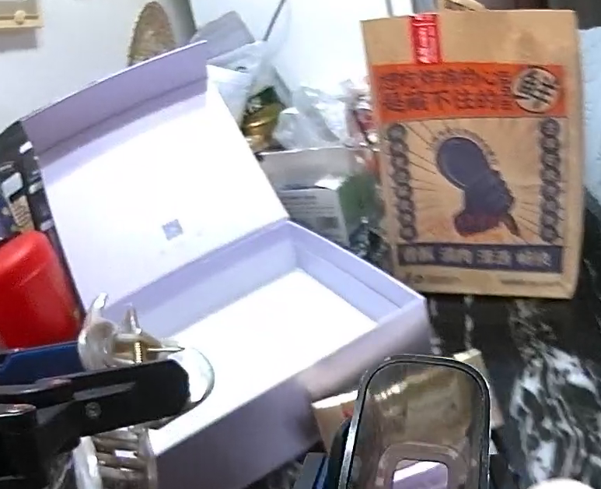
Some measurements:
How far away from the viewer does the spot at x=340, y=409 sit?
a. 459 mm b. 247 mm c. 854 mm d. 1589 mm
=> b
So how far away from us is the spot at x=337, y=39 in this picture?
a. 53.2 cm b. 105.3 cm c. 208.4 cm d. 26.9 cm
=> b
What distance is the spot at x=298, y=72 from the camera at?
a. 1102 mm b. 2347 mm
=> a
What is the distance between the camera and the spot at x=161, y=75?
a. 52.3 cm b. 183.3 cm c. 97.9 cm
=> a
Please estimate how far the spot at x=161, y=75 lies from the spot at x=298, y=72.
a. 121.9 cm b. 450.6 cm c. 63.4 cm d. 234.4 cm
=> c
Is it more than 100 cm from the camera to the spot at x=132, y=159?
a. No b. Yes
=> a
